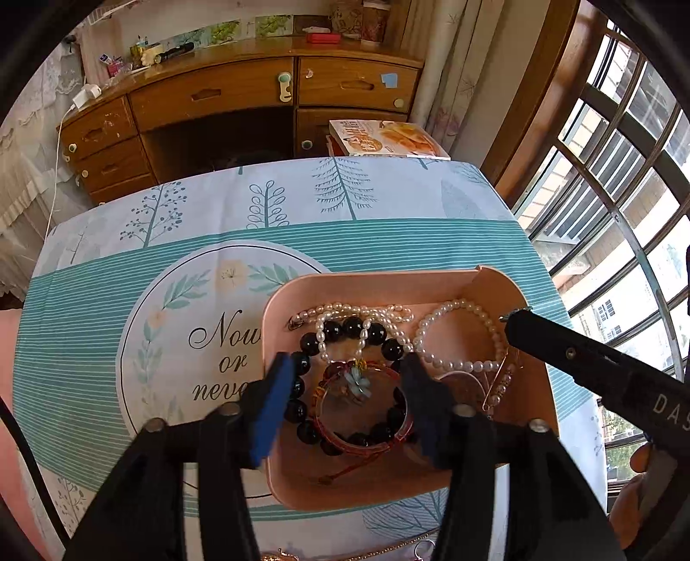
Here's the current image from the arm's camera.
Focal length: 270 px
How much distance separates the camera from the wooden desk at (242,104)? The depth is 55.7 centimetres.
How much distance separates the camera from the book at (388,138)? The depth is 51.7 centimetres.
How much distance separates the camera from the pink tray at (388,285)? The depth is 17.1 centimetres.
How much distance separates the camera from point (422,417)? The depth is 7.5 centimetres.
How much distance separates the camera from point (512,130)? The depth is 46.5 centimetres.
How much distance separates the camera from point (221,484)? The depth is 4.5 centimetres.
